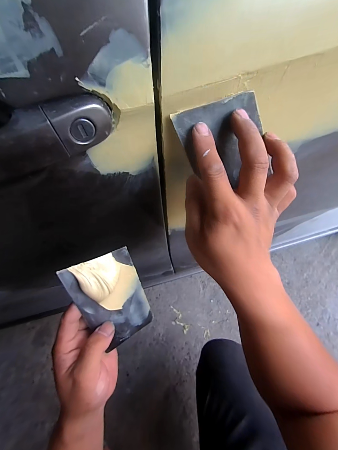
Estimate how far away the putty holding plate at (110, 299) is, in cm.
26.4
